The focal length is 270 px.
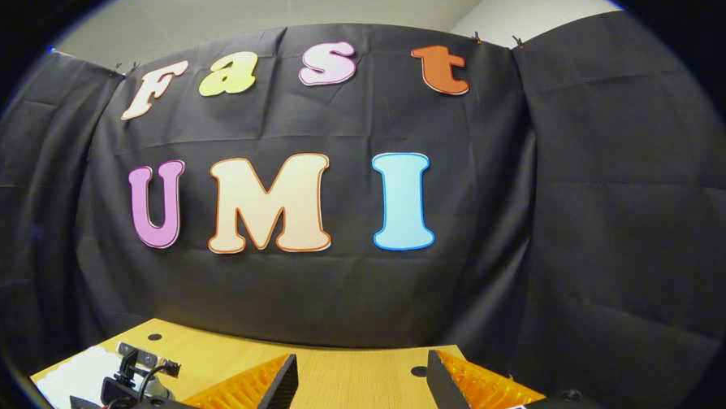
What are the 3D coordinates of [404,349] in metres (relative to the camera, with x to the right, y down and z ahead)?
(0.129, 0.489, 0.662)

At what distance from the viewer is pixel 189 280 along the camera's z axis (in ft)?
2.103

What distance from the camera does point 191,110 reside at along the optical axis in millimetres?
701

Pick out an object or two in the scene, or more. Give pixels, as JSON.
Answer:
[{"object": "suitcase", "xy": [74, 372]}]

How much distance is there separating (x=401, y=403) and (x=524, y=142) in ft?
3.201

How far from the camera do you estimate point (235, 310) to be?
0.652m

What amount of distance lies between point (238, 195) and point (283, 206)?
0.143 metres

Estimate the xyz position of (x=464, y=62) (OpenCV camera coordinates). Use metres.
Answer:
(0.379, -0.638, 0.806)

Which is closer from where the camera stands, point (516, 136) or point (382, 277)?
point (382, 277)

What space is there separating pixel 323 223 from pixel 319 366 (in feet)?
1.469

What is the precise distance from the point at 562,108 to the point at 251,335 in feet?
4.353

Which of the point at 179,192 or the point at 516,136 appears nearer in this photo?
the point at 179,192

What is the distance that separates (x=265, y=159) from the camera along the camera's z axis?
0.707 metres

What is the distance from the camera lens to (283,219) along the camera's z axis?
0.683 m

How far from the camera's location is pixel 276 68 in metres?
0.762

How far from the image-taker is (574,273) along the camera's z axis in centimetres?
55.0

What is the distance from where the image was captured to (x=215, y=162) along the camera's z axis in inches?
26.99
